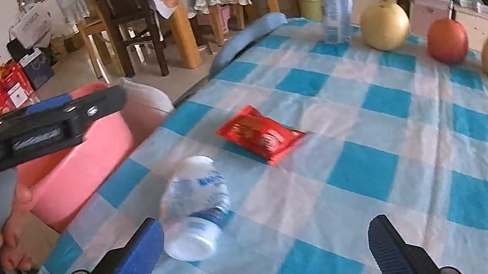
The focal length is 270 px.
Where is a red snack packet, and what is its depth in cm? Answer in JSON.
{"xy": [250, 130], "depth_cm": 25.4}
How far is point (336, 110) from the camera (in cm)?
29.6
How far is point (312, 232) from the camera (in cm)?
19.8
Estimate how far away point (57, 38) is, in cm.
235.4
